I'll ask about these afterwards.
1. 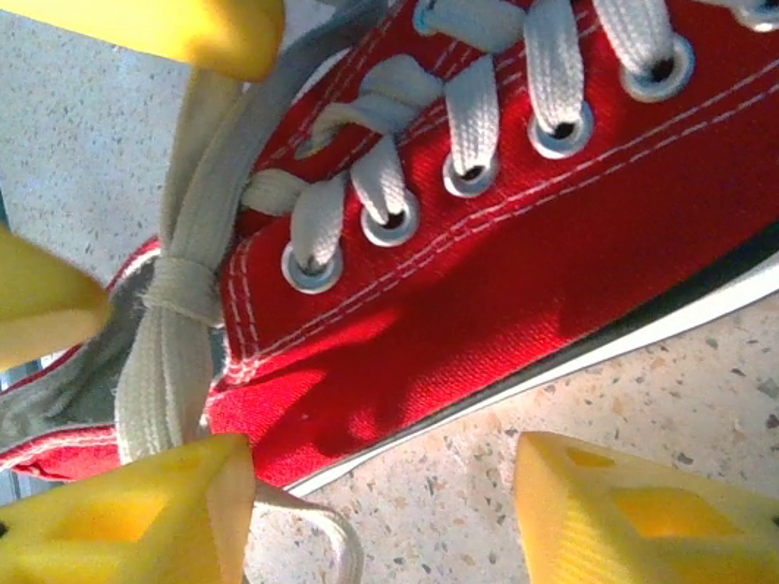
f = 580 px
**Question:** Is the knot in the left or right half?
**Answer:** left

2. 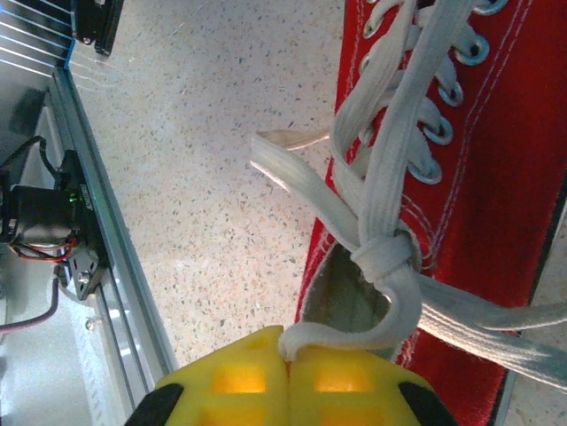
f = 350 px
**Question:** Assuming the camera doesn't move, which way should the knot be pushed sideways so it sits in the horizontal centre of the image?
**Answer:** left

